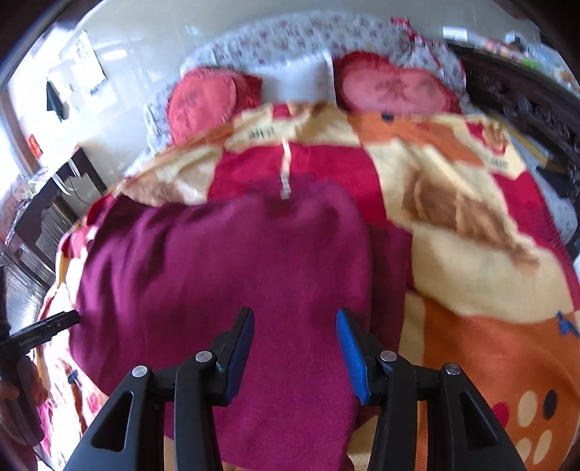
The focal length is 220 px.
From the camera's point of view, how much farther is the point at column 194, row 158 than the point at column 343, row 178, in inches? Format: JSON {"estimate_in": 3.0}
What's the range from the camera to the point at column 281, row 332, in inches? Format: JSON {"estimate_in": 5.9}
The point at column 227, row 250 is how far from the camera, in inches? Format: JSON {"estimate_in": 7.3}
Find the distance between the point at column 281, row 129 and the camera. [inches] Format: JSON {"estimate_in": 14.4}
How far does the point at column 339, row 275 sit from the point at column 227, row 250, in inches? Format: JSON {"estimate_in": 3.8}
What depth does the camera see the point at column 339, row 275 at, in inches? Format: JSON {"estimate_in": 6.1}
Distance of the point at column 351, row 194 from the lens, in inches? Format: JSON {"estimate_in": 10.6}
